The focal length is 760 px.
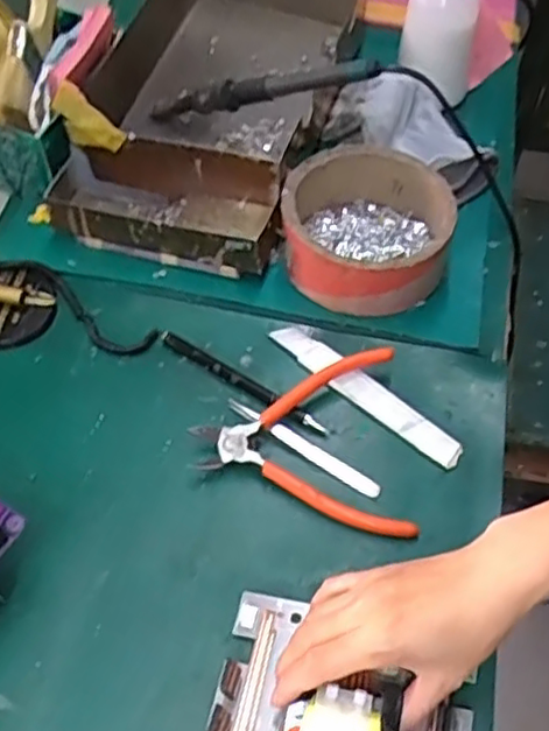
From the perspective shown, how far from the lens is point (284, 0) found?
2.462ft

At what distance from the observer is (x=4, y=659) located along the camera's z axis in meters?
0.421

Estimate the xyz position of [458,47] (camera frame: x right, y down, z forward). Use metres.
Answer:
(0.158, -0.268, 0.667)

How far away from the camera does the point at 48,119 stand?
0.572 meters

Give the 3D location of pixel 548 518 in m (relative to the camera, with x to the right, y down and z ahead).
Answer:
(0.135, 0.075, 0.359)

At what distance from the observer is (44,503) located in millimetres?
475

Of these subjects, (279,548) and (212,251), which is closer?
(279,548)

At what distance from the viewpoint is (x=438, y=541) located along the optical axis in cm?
45.8

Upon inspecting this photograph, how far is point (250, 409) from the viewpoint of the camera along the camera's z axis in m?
0.511

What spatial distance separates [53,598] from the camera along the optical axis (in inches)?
17.27

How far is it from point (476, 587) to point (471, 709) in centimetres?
9.9

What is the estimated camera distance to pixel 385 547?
45.8 centimetres

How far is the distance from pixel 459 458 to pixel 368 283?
136 millimetres

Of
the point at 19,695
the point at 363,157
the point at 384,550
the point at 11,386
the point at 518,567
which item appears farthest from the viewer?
the point at 363,157

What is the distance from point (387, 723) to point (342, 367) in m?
0.236

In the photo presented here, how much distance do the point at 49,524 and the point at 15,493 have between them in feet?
0.110

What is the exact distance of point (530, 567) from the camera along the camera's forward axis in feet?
1.141

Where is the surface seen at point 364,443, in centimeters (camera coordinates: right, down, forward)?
(6.0, 5.2, 49.9)

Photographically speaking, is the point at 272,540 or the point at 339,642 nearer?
the point at 339,642

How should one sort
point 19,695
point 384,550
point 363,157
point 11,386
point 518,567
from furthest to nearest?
point 363,157 → point 11,386 → point 384,550 → point 19,695 → point 518,567

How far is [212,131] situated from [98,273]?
0.535 feet

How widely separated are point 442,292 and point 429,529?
19.6 centimetres

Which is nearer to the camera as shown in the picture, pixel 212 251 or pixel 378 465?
pixel 378 465
